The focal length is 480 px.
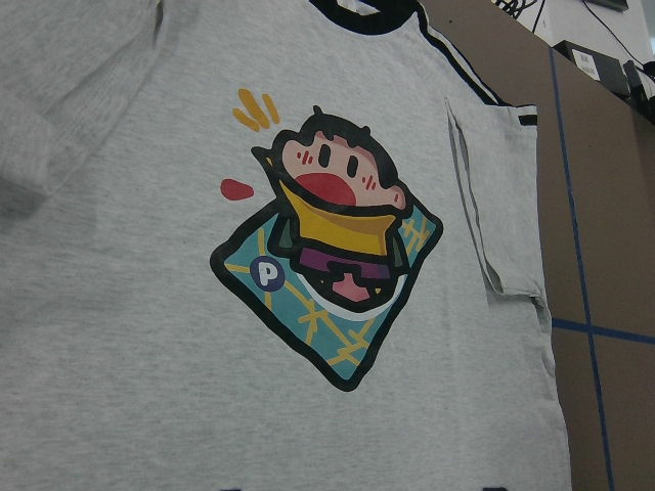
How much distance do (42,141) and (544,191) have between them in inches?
20.27

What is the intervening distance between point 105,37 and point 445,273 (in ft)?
1.026

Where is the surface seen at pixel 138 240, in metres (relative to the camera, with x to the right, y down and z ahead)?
(-0.108, -0.004, 0.271)

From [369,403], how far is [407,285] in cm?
10.1

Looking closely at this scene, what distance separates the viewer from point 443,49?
49.8 centimetres

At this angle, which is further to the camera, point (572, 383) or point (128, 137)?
point (572, 383)

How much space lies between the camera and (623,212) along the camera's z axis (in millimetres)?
688

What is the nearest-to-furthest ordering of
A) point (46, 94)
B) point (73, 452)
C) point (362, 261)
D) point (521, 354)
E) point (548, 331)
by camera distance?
point (73, 452), point (46, 94), point (362, 261), point (521, 354), point (548, 331)

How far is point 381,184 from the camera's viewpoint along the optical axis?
0.401 metres

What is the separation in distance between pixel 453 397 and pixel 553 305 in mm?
198

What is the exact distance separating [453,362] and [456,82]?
29.2 centimetres

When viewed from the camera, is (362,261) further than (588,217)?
No

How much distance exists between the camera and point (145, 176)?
0.926 ft

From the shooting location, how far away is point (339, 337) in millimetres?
337

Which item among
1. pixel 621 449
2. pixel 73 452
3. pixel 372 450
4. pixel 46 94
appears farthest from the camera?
pixel 621 449

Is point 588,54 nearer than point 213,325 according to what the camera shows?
No

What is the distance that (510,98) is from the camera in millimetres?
570

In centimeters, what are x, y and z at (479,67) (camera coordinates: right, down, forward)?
(17.4, -20.8, 54.6)

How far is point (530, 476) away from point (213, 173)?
376mm

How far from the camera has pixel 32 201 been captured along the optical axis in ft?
0.799

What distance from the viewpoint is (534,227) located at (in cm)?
52.9

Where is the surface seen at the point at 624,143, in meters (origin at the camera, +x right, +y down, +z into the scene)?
(0.473, -0.167, 0.757)

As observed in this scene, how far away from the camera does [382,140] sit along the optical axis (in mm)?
415
